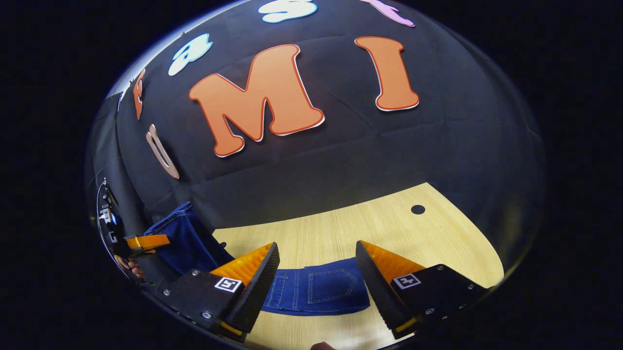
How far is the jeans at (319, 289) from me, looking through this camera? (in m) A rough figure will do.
0.28 m

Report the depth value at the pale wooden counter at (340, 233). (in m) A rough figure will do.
0.47 m

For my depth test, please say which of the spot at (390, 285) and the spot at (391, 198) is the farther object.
the spot at (391, 198)

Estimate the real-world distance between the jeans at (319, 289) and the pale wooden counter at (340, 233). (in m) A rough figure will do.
0.22 m

